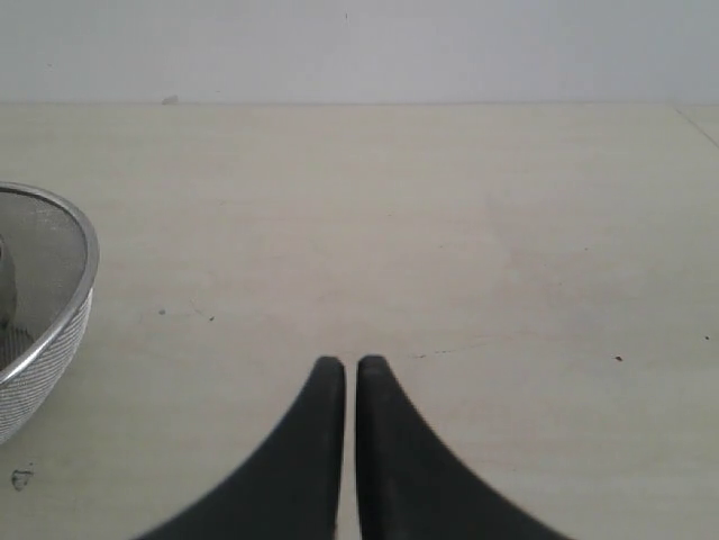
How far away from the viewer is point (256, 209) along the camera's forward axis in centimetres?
47.3

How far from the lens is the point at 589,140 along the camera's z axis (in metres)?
0.57

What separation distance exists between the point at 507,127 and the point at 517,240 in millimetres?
215

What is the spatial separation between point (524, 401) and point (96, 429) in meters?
0.23

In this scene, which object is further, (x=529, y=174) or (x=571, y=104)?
(x=571, y=104)

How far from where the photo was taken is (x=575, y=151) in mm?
554

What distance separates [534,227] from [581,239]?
3.6 centimetres

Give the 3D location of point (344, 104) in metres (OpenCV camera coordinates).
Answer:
(-0.016, -0.168, 0.662)

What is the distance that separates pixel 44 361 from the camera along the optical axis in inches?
10.22

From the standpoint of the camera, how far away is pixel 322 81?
64.4 cm

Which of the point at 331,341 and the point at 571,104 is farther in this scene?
the point at 571,104

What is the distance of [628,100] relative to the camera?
2.141ft

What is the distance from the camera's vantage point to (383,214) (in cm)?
46.4

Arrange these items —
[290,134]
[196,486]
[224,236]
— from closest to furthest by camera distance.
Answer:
1. [196,486]
2. [224,236]
3. [290,134]

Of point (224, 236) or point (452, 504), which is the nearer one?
point (452, 504)

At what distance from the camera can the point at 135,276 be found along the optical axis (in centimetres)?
40.0

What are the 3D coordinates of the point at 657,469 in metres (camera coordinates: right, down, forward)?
(0.147, 0.110, 0.274)

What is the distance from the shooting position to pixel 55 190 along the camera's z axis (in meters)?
0.50

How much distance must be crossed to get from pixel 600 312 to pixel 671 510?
13.4cm

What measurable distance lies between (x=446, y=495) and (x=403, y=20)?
59.8cm

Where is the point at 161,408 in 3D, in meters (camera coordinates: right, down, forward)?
(-0.108, 0.090, 0.305)

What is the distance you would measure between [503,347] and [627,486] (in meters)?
0.10

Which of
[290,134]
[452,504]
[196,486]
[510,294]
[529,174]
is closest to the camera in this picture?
[452,504]
